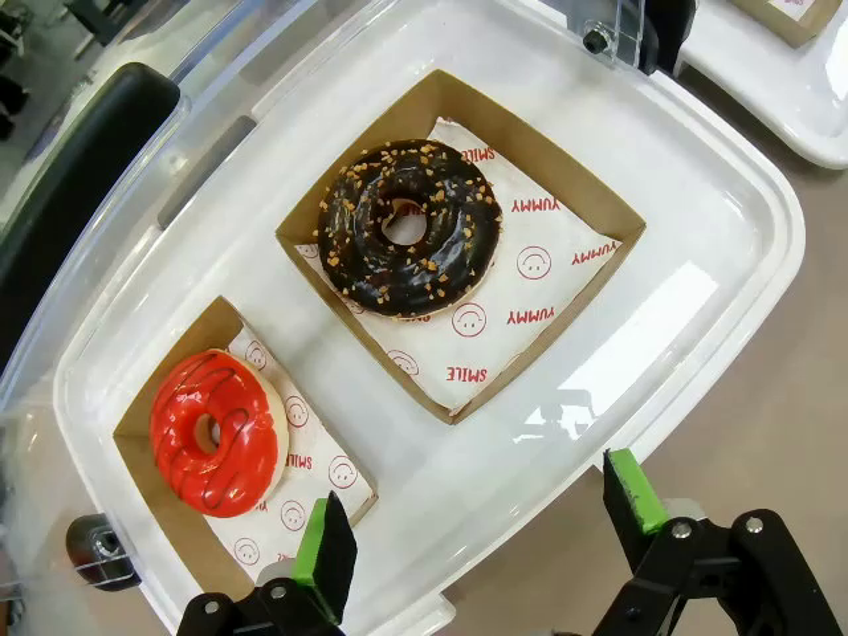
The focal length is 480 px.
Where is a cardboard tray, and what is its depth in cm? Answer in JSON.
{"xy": [440, 96], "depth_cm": 25.2}
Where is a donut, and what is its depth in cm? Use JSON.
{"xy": [210, 390], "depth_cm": 24.1}
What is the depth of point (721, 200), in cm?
21.6
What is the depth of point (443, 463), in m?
0.238
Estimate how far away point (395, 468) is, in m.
0.243
